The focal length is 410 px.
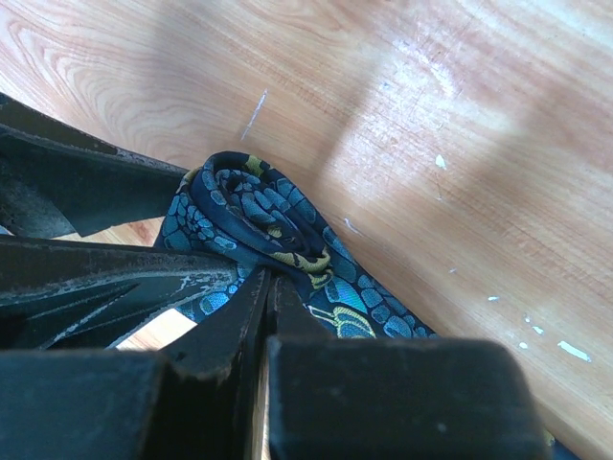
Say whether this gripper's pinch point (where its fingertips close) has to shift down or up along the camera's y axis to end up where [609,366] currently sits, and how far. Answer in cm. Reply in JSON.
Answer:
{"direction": "down", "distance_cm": 2.3}

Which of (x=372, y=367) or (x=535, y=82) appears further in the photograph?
(x=535, y=82)

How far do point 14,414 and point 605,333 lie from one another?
143 millimetres

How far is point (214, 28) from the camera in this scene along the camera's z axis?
151mm

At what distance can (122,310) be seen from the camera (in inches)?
5.27

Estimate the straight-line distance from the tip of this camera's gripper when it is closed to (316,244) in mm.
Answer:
20

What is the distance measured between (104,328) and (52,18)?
162mm

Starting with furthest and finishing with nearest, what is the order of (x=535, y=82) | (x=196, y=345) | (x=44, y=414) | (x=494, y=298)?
1. (x=494, y=298)
2. (x=535, y=82)
3. (x=196, y=345)
4. (x=44, y=414)

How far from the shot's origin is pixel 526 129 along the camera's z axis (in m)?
0.113

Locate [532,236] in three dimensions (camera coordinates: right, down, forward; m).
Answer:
(0.066, 0.002, 0.122)

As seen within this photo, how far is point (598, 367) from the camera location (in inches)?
4.97

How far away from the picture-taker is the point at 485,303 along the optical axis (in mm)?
137

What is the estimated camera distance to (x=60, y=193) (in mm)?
134

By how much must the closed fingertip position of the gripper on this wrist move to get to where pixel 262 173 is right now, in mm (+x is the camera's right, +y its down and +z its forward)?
(-4, -38, 7)

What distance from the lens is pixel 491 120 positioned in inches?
4.59

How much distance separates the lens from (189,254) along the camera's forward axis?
0.429ft

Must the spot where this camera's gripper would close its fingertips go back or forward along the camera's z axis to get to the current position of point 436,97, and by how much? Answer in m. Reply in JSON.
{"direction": "back", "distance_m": 0.027}

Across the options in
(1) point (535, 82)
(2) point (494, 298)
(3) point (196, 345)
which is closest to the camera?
(3) point (196, 345)

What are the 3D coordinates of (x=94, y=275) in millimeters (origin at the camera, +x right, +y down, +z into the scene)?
(-57, 12, 107)

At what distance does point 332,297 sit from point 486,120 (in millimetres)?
75

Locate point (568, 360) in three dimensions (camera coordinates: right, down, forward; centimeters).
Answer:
(8.1, 4.0, 13.0)

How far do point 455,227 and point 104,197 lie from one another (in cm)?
12.0

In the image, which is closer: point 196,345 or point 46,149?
point 196,345

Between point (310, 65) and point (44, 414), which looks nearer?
point (44, 414)

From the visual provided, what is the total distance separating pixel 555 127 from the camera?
110mm

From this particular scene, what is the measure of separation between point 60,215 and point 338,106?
10.6 centimetres

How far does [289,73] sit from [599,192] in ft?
0.325
